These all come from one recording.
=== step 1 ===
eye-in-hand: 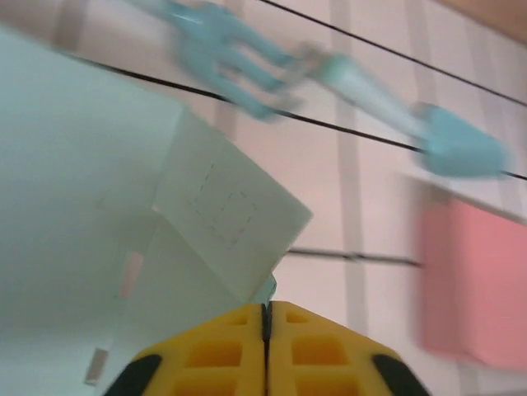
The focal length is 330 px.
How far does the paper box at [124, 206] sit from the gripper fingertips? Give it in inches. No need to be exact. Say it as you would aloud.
Five inches
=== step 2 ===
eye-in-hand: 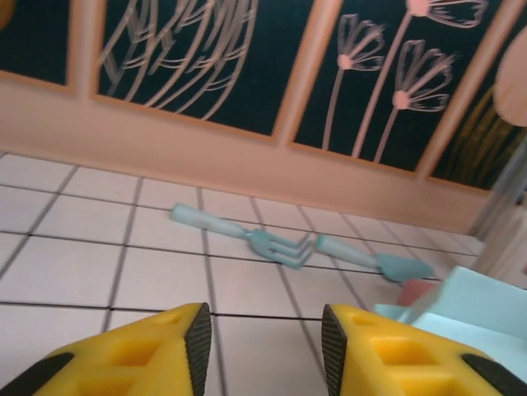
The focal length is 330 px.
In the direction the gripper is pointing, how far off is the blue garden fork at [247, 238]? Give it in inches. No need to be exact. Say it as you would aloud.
Thirteen inches
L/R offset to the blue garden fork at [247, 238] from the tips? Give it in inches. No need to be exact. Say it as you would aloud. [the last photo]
One inch to the left
